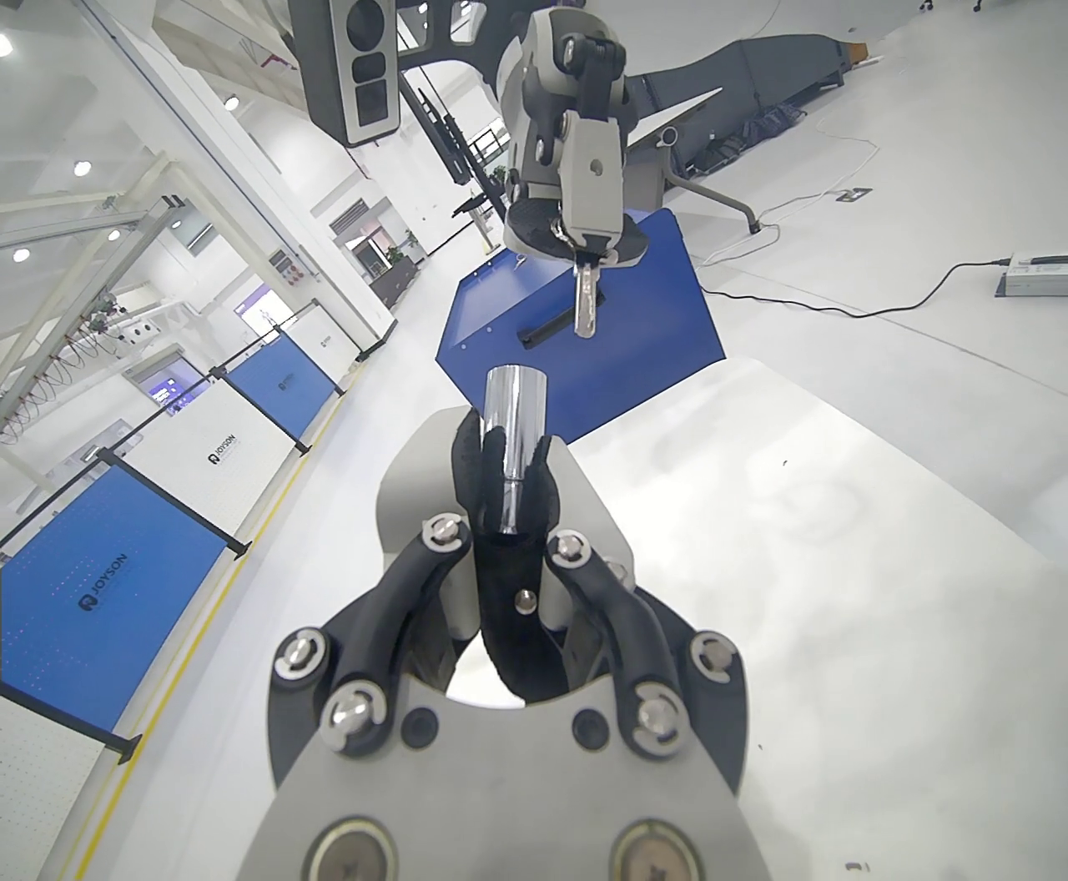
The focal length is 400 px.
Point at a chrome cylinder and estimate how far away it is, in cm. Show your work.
Pixel: (517, 390)
Opposite edges: (509, 533), (516, 366)
Apparent size = √((516 - 509)² + (533 - 366)²) = 167 px
Actual size ≈ 4.7 cm
Distance = focal length × actual size / apparent size = 400 × 4.7 / 167 = 11.3 cm
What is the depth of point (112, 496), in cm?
253.0
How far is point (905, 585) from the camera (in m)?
0.274
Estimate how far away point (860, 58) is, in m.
3.235
